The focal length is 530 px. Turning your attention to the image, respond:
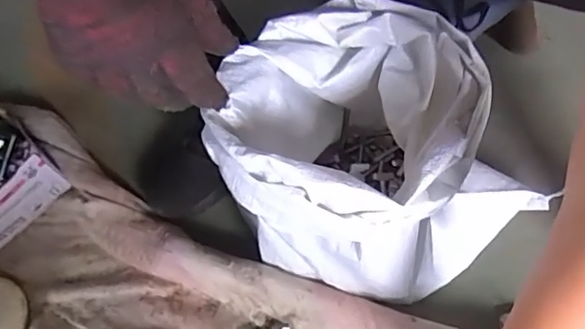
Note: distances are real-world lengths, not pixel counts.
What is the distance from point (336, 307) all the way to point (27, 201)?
402mm

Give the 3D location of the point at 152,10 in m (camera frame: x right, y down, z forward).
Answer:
(-0.077, -0.087, 0.321)

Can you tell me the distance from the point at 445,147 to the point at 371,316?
20.3cm

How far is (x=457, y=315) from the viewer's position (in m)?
0.555

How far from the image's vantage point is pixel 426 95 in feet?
1.627

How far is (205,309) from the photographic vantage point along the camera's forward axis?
616mm

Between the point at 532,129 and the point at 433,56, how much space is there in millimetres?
248

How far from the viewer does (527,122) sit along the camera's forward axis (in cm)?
65.8

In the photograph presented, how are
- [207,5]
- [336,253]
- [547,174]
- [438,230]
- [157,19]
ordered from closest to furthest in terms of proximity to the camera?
[157,19], [207,5], [336,253], [438,230], [547,174]

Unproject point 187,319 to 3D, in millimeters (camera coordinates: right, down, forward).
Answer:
(-114, 173, 611)

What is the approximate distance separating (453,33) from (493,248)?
250 millimetres

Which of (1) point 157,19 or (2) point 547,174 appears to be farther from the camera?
(2) point 547,174

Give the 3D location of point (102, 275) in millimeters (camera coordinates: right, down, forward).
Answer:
(-218, 130, 660)

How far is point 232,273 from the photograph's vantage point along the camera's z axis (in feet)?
1.925

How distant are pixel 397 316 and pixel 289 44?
0.290 meters

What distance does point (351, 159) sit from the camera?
66.4cm

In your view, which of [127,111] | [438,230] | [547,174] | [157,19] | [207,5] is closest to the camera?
[157,19]

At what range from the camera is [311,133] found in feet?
1.831

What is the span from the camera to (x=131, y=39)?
32.6 centimetres

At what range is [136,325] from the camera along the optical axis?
0.618 meters

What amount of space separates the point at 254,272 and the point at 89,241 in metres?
0.232

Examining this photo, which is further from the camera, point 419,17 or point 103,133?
point 103,133

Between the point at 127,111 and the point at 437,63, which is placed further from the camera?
the point at 127,111
